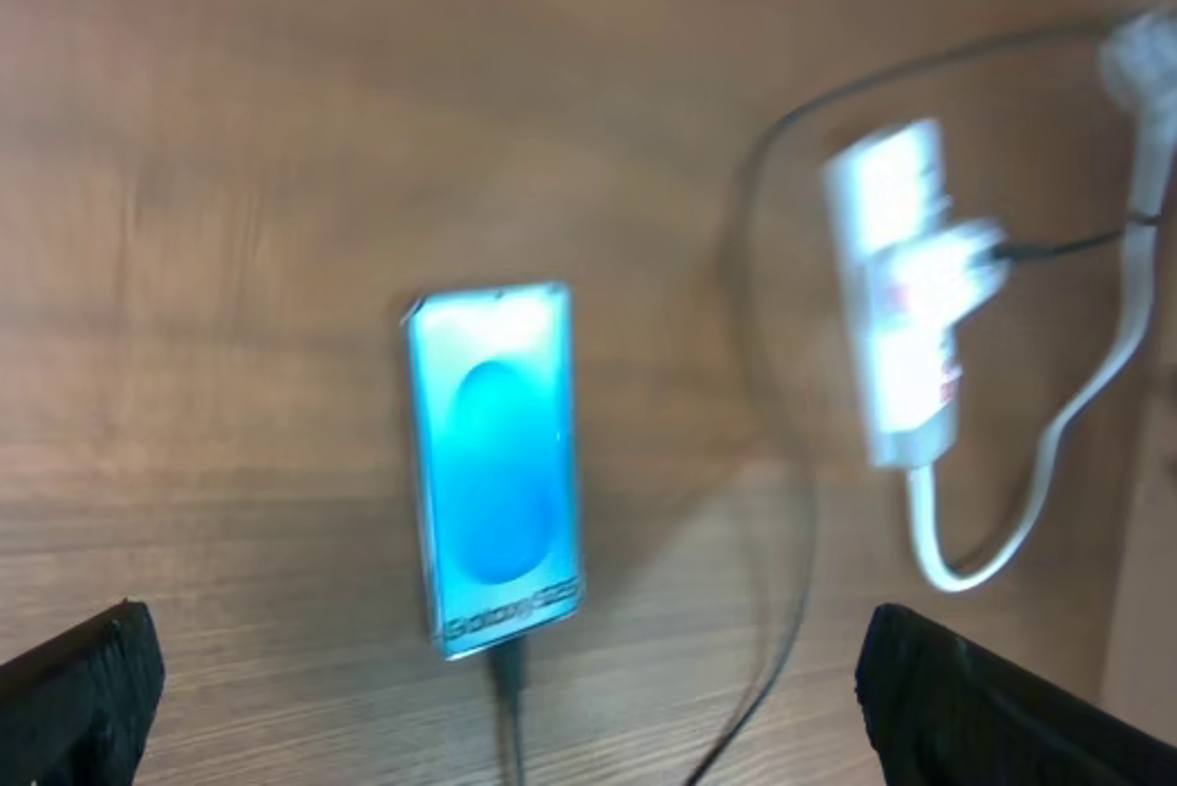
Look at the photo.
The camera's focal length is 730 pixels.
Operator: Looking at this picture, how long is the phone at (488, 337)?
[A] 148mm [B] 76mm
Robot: A
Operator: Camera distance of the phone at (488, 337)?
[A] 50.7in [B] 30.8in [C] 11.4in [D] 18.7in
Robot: C
